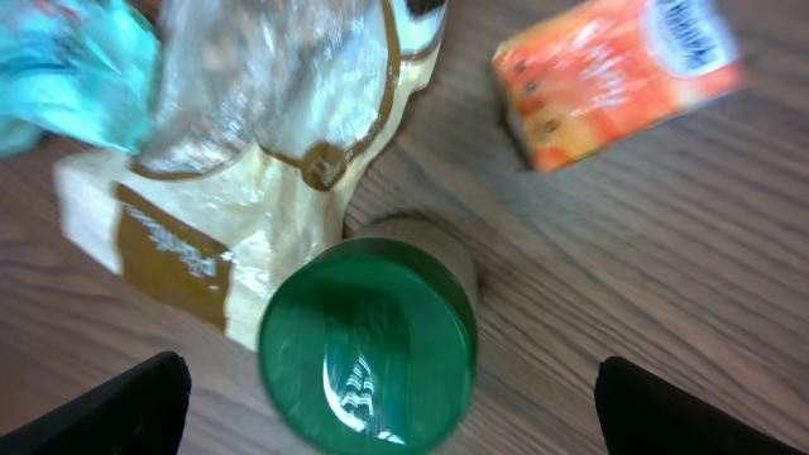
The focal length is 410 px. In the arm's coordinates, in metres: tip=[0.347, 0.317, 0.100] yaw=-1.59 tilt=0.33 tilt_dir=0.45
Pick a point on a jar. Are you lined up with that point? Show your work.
Jar: pixel (367, 341)
Spot straight below the gripper: (406, 356)
Offset right in the image ≈ -0.010 m
Offset up in the image ≈ 0.003 m
Image right, in the arm's axes = (cos(yaw), sin(yaw)) = (cos(-1.59), sin(-1.59)) = (-0.019, -1.000)
Image up, in the arm's axes = (-sin(yaw), cos(yaw)) = (1.000, -0.019)
Move = offset right × image right + offset up × image up = -0.010 × (-0.019, -1.000) + 0.003 × (1.000, -0.019) = (0.003, 0.010) m
New position = tip + move = (0.347, 0.317) + (0.003, 0.010) = (0.350, 0.327) m
Length of the move = √(0.003² + 0.010²) = 0.010 m
Lined up (within 0.02 m)? 0.010 < 0.02, so yes
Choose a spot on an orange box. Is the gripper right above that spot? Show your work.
Orange box: pixel (613, 82)
Spot straight below the gripper: (406, 356)
Offset right in the image ≈ 0.066 m
Offset up in the image ≈ 0.078 m
Image right, in the arm's axes = (cos(yaw), sin(yaw)) = (cos(-1.59), sin(-1.59)) = (-0.019, -1.000)
Image up, in the arm's axes = (-sin(yaw), cos(yaw)) = (1.000, -0.019)
Move = offset right × image right + offset up × image up = 0.066 × (-0.019, -1.000) + 0.078 × (1.000, -0.019) = (0.077, -0.067) m
New position = tip + move = (0.347, 0.317) + (0.077, -0.067) = (0.424, 0.250) m
Length of the move = √(0.077² + (-0.067)²) = 0.102 m
Lined up (within 0.02 m)? 0.102 ≥ 0.02, so no
